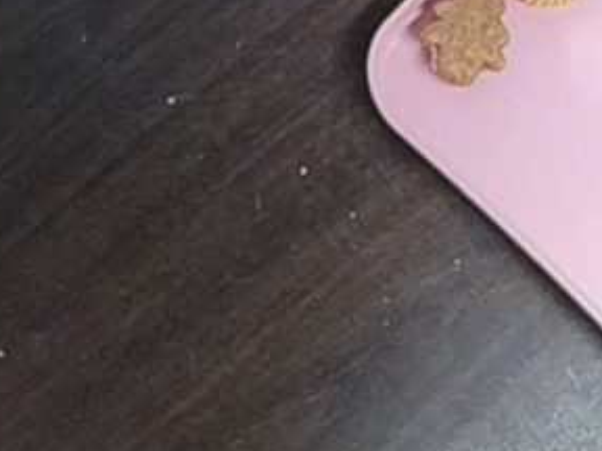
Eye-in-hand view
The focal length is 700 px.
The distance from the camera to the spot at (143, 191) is 11.4 inches.
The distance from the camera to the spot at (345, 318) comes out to 11.4 inches.
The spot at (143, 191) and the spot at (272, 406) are 4.1 inches apart.
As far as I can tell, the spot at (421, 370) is 11.5 inches from the camera.
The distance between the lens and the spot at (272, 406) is 11.2 inches.
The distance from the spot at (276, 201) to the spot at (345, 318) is 2.2 inches.
